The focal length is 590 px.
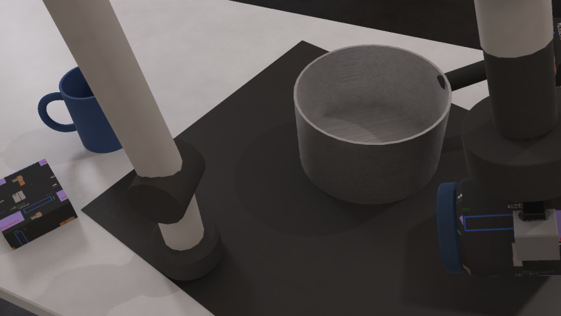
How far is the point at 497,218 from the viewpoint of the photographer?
435 millimetres

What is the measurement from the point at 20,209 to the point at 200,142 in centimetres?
22.0

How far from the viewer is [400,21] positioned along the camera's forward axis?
2199 mm

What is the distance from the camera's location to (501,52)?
1.141 ft

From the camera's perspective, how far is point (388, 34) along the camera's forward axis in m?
0.879

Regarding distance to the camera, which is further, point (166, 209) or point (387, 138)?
point (387, 138)

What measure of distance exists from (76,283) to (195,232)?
144 millimetres

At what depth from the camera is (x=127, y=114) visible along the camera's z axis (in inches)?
18.26

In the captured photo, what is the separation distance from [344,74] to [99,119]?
30.0cm

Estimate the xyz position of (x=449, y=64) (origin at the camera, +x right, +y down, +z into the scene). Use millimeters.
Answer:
(234, -130, 820)

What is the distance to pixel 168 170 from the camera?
512 mm

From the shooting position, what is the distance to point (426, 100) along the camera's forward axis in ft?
2.309

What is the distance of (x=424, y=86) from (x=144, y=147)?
0.358 meters

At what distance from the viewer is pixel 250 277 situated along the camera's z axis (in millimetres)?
600

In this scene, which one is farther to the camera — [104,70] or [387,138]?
[387,138]

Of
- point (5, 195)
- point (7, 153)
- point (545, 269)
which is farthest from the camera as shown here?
point (7, 153)

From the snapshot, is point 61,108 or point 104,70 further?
point 61,108

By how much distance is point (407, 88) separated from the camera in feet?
2.365

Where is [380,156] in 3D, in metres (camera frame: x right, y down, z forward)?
(0.101, -0.002, 0.597)

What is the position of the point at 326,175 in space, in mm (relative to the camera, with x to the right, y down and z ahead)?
(50, 19, 648)

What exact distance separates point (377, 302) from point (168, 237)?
211 mm

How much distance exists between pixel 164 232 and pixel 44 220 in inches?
6.47

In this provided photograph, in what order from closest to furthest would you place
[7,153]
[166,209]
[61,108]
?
[166,209] → [7,153] → [61,108]
